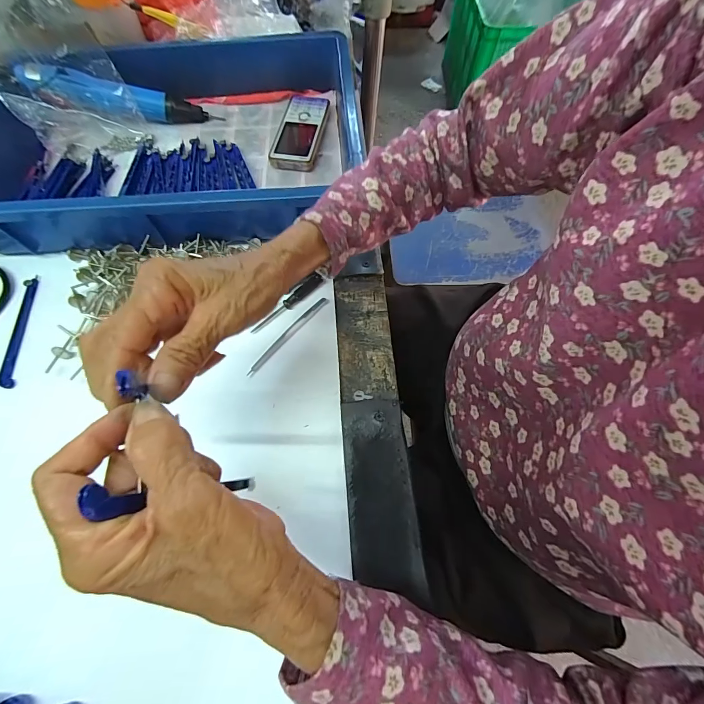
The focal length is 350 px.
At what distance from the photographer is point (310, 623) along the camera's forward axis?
0.145m

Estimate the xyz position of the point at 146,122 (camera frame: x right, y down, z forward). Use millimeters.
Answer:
(-280, -312, 453)

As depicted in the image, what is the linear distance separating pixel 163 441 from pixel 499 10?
209.8 cm

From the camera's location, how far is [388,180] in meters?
0.267

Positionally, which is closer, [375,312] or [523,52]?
[523,52]

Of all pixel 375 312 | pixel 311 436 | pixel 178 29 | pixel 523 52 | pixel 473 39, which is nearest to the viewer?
pixel 523 52

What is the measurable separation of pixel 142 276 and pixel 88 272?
0.873 feet

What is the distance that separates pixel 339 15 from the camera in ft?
1.918

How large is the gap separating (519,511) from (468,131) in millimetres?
286

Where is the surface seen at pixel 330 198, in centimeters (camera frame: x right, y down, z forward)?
(-1.6, -11.3, 25.3)

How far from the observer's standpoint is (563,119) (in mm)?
201

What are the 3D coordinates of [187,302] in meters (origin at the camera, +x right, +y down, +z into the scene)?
(-0.089, -0.027, 0.185)

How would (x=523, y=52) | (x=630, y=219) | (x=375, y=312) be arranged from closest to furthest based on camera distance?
(x=630, y=219), (x=523, y=52), (x=375, y=312)

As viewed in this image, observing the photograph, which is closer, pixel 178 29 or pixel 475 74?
pixel 178 29

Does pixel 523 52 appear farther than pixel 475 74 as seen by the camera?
No

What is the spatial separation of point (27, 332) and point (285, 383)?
0.269 m

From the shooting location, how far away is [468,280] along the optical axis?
1.057m

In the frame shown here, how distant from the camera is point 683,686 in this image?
0.185 metres

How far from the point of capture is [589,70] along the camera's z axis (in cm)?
18.6

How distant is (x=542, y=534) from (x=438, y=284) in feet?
2.866

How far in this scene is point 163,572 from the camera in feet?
0.421

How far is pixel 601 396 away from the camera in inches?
8.27

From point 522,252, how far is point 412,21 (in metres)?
1.905
